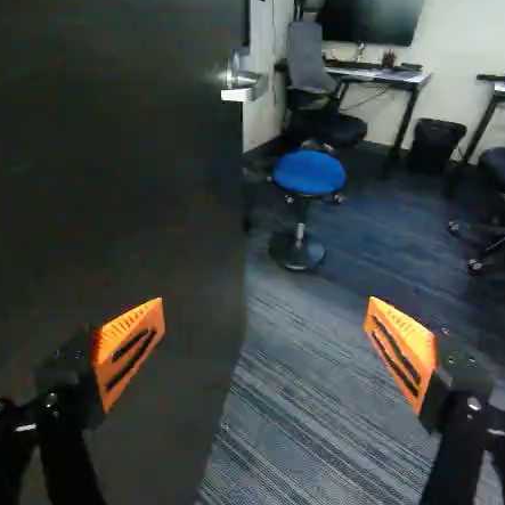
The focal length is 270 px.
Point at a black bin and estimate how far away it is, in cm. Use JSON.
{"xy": [436, 139], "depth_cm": 226.3}
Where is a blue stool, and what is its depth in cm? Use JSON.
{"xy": [310, 173], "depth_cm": 121.2}
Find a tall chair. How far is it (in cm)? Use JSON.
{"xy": [312, 72], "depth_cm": 180.9}
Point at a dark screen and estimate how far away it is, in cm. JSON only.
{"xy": [373, 16], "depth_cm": 211.3}
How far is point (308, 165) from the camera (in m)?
1.250
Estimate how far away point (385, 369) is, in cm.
109.4
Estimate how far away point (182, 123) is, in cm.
42.8
